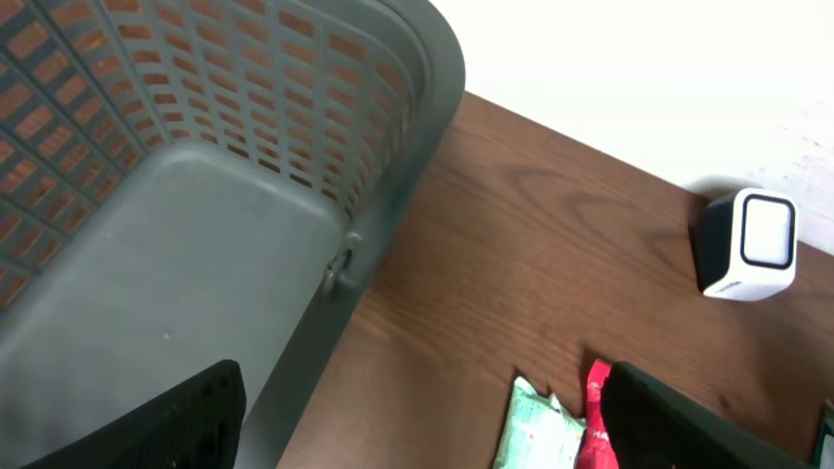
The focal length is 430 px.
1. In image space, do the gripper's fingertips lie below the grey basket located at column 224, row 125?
yes
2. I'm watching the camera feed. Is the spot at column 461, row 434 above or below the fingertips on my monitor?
below
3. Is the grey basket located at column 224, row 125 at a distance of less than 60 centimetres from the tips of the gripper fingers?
yes
